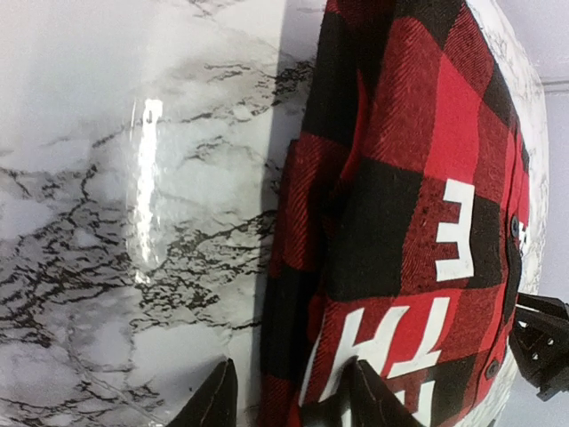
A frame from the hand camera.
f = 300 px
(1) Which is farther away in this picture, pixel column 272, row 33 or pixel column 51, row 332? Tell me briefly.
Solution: Pixel column 272, row 33, I'd say.
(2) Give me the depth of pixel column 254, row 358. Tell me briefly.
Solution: 101 mm.
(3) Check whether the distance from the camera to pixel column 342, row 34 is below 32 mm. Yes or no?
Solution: no
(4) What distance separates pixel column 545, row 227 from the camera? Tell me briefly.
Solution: 439 mm.
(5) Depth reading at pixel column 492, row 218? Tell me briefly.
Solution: About 116 mm.
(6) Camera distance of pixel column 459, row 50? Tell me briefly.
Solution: 82 mm.
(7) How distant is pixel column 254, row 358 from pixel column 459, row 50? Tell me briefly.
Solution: Straight line: 132 mm.
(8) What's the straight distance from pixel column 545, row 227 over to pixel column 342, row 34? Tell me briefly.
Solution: Looks like 606 mm.
